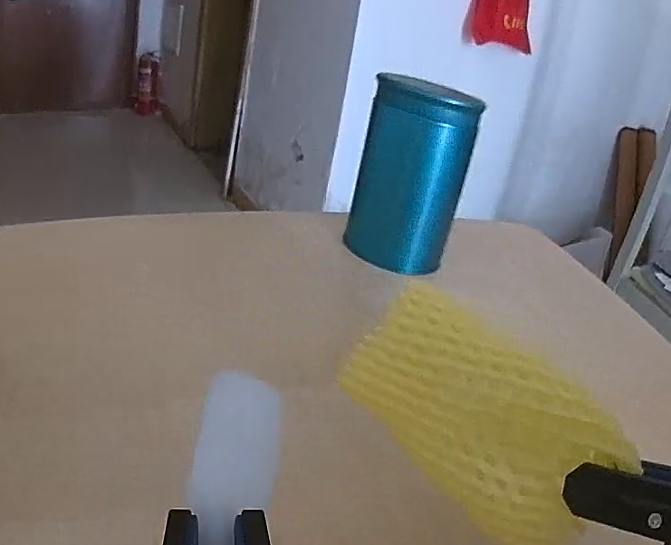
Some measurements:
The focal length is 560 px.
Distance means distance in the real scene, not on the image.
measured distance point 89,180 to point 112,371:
2411mm.
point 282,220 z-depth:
479mm.
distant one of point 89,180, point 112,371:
Point 89,180.
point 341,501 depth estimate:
228mm.
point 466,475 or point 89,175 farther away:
Point 89,175.
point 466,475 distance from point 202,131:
2903mm.
